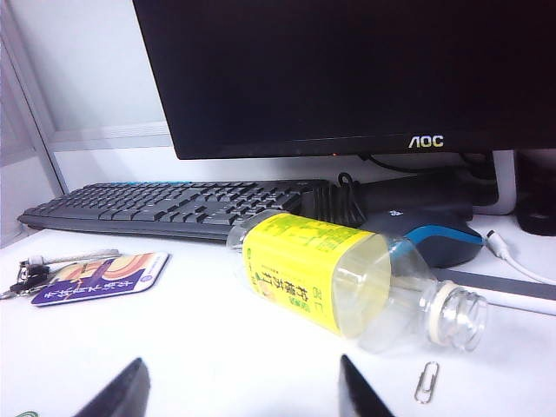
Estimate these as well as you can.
### Would the jaws have to travel up or down in the wrist-cam image to be aimed directly at the paper clip at (425, 382)?
down

### With 10 cm more along my pointing direction, would I still be short of the paper clip at (425, 382)?
no

### nearest to the jaws — the mouse at (434, 239) or the keyboard at (175, 209)?
the mouse

### Which direction and how far sideways to align the fingertips with the paper clip at (425, 382)?
right: 8.1 cm

